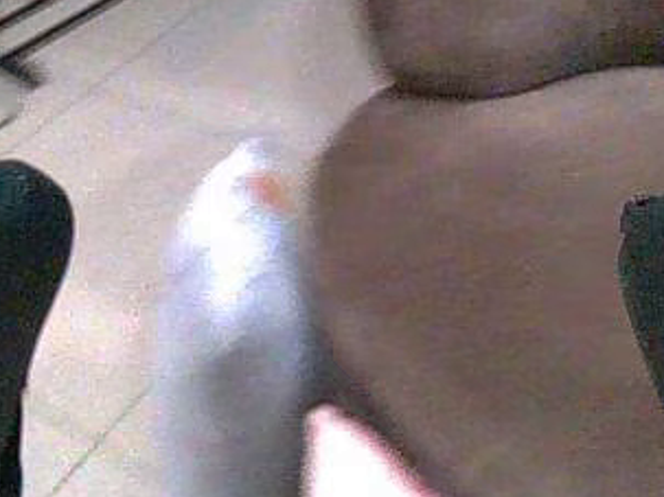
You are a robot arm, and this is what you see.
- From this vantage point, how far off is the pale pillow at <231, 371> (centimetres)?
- 69.3 centimetres
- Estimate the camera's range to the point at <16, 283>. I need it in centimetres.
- 8.4 centimetres
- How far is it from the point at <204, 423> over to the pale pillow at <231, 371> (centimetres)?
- 8.2 centimetres
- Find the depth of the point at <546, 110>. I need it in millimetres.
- 820 millimetres
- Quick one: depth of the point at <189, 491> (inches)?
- 32.5 inches
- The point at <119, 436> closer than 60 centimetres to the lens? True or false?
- false
